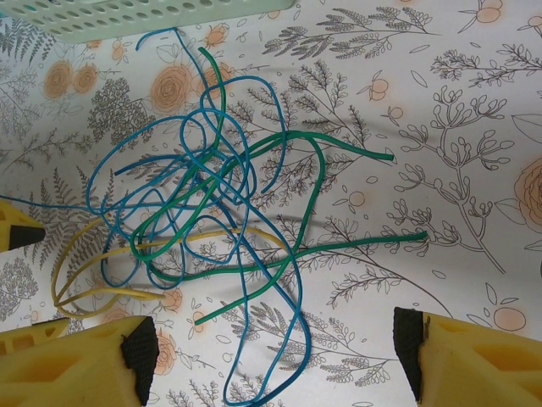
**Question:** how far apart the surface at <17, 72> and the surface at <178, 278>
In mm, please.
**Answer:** 311

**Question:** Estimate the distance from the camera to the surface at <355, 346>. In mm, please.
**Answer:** 182

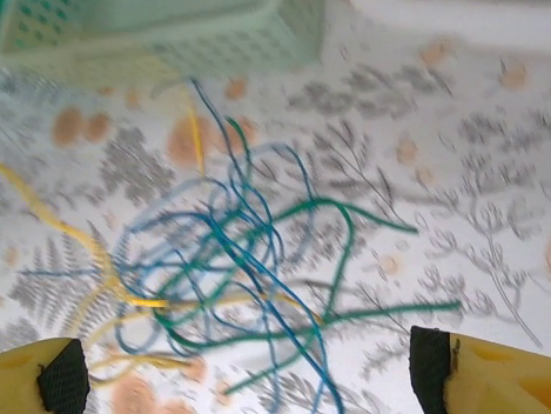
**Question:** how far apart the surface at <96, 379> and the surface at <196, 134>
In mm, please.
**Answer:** 198

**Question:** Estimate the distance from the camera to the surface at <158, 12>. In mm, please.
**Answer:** 387

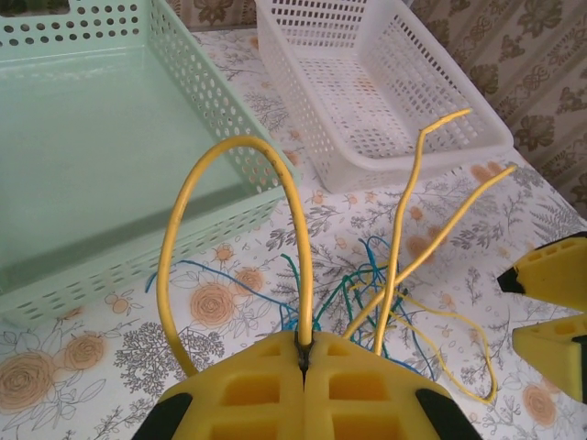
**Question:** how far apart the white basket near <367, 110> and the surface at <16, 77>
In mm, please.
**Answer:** 452

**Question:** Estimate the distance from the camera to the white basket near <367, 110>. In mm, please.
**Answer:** 556

